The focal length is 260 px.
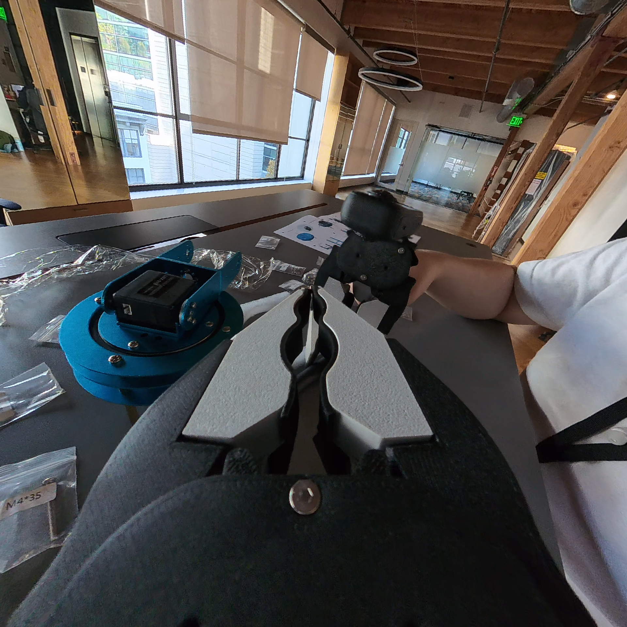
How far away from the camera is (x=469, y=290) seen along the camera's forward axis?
39.7 centimetres

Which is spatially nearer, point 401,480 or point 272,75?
point 401,480

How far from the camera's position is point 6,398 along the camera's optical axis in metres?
0.203

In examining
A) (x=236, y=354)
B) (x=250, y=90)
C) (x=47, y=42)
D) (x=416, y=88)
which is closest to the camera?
(x=236, y=354)

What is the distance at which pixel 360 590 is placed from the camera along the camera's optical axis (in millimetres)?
40

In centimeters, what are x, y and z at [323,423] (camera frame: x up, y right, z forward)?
(-10.0, 0.9, 24.0)

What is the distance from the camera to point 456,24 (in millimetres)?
4038

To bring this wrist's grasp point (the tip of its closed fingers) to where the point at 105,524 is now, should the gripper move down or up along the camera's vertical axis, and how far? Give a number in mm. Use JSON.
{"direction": "down", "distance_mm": 55}

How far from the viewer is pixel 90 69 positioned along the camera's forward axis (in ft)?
6.809

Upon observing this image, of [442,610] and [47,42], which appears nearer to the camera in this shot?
[442,610]

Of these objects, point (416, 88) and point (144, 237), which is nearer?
point (144, 237)

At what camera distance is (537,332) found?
9.721ft

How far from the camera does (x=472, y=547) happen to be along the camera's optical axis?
0.144 ft

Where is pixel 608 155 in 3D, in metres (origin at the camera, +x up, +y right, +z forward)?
(1.148, 2.150, 1.917)

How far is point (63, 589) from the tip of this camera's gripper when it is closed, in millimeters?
131

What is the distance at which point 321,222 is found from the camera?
71.2cm

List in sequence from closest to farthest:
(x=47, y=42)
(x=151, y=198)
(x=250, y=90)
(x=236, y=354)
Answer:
(x=236, y=354) → (x=47, y=42) → (x=151, y=198) → (x=250, y=90)

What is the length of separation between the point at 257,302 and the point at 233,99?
4.816 m

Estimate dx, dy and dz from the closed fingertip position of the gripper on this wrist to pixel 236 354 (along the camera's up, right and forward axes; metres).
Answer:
(-0.028, -0.026, -0.063)

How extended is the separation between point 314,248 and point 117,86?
3.820 m

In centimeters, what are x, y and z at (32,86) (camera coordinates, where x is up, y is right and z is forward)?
(161.1, -199.3, 186.3)

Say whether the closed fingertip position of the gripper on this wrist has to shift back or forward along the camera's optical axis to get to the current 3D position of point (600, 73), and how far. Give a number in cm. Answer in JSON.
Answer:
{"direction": "forward", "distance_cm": 392.2}

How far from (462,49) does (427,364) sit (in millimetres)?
6612

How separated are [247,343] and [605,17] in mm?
5868

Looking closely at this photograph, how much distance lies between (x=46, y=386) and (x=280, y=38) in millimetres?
5776

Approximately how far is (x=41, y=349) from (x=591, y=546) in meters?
0.489

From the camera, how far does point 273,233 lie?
0.618 metres
